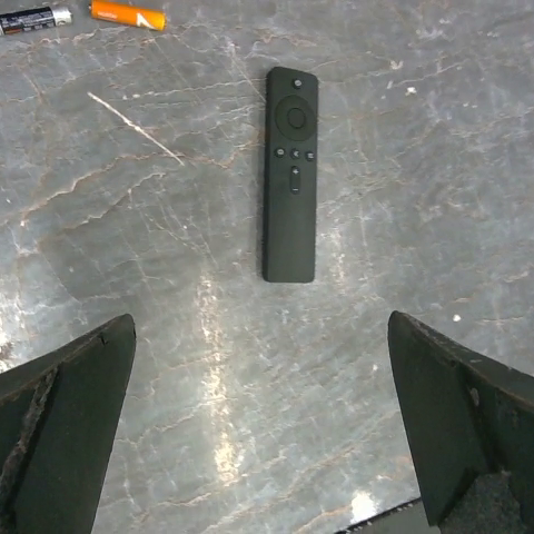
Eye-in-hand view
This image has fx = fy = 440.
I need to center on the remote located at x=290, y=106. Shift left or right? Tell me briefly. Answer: right
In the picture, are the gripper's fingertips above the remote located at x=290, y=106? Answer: No.
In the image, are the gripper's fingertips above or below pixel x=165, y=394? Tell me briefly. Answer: In the image, the gripper's fingertips are above pixel x=165, y=394.
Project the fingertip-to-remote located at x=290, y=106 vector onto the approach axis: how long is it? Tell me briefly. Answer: Close to 7.9 inches.
